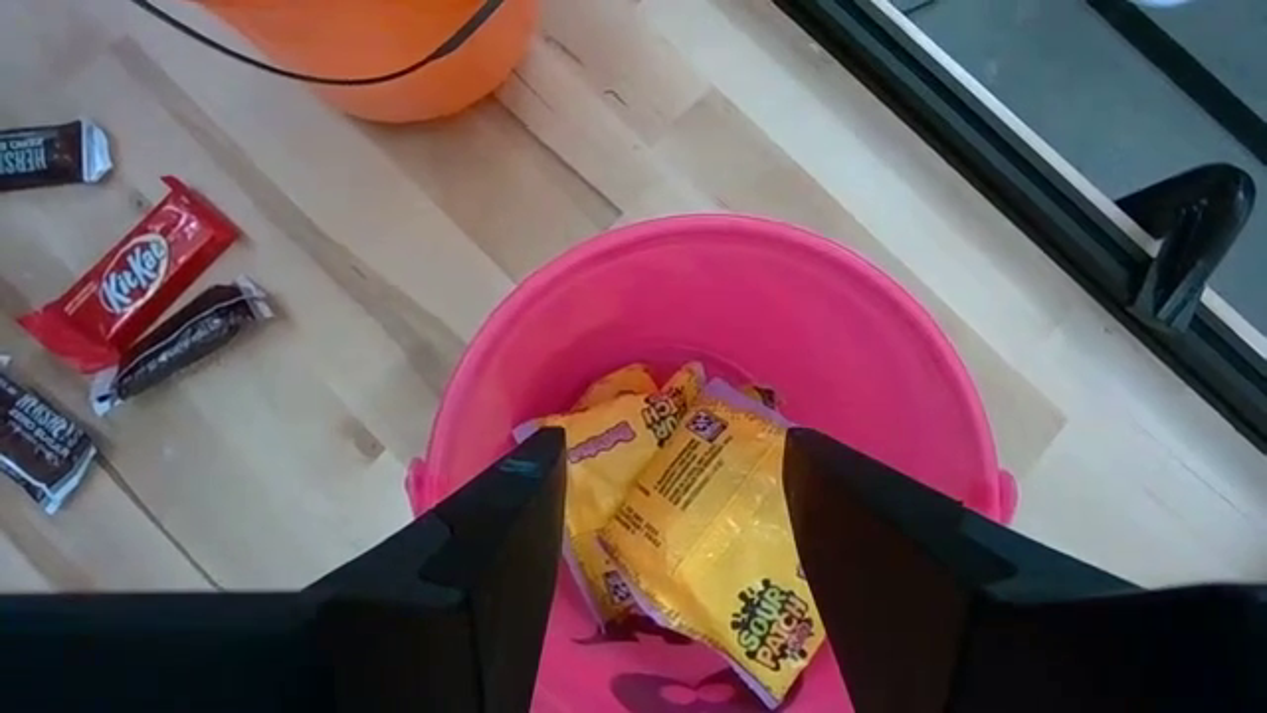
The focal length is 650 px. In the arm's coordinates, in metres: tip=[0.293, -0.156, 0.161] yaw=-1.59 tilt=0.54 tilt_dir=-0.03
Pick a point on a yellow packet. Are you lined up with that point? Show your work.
Yellow packet: at (697, 533)
Where the gripper would land: (660, 465)
Offset right in the image ≈ 0.011 m
Offset up in the image ≈ -0.022 m
Image right, in the arm's axes = (cos(yaw), sin(yaw)) = (cos(-1.59), sin(-1.59)) = (-0.019, -1.000)
Image up, in the arm's axes = (-sin(yaw), cos(yaw)) = (1.000, -0.019)
Move = offset right × image right + offset up × image up = 0.011 × (-0.019, -1.000) + (-0.022) × (1.000, -0.019) = (-0.022, -0.011) m
Target = tip + move = (0.293, -0.156) + (-0.022, -0.011) = (0.271, -0.167) m
Distance to move = √((-0.022)² + (-0.011)²) = 0.025 m
Lined up (within 0.02 m)? 0.025 ≥ 0.02, so no
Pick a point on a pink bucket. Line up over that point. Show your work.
Pink bucket: at (727, 290)
Where the gripper would land: (660, 465)
Offset right in the image ≈ 0.020 m
Offset up in the image ≈ 0.053 m
Image right, in the arm's axes = (cos(yaw), sin(yaw)) = (cos(-1.59), sin(-1.59)) = (-0.019, -1.000)
Image up, in the arm's axes = (-sin(yaw), cos(yaw)) = (1.000, -0.019)
Move = offset right × image right + offset up × image up = 0.020 × (-0.019, -1.000) + 0.053 × (1.000, -0.019) = (0.053, -0.021) m
Target = tip + move = (0.293, -0.156) + (0.053, -0.021) = (0.346, -0.177) m
Distance to move = √(0.053² + (-0.021)²) = 0.057 m
Lined up to begin with (within 0.02 m)? 0.057 ≥ 0.02, so no
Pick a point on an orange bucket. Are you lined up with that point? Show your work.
Orange bucket: at (402, 60)
Where the gripper would land: (660, 465)
Offset right in the image ≈ -0.082 m
Offset up in the image ≈ 0.124 m
Image right, in the arm's axes = (cos(yaw), sin(yaw)) = (cos(-1.59), sin(-1.59)) = (-0.019, -1.000)
Image up, in the arm's axes = (-sin(yaw), cos(yaw)) = (1.000, -0.019)
Move = offset right × image right + offset up × image up = -0.082 × (-0.019, -1.000) + 0.124 × (1.000, -0.019) = (0.126, 0.080) m
Target = tip + move = (0.293, -0.156) + (0.126, 0.080) = (0.419, -0.076) m
Distance to move = √(0.126² + 0.080²) = 0.149 m
Lined up (within 0.02 m)? 0.149 ≥ 0.02, so no
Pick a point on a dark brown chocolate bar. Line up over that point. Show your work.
Dark brown chocolate bar: at (50, 155)
Where the gripper would land: (660, 465)
Offset right in the image ≈ -0.263 m
Offset up in the image ≈ 0.132 m
Image right, in the arm's axes = (cos(yaw), sin(yaw)) = (cos(-1.59), sin(-1.59)) = (-0.019, -1.000)
Image up, in the arm's axes = (-sin(yaw), cos(yaw)) = (1.000, -0.019)
Move = offset right × image right + offset up × image up = -0.263 × (-0.019, -1.000) + 0.132 × (1.000, -0.019) = (0.137, 0.260) m
Target = tip + move = (0.293, -0.156) + (0.137, 0.260) = (0.430, 0.104) m
Distance to move = √(0.137² + 0.260²) = 0.294 m
Lined up to begin with (within 0.02 m)? 0.294 ≥ 0.02, so no
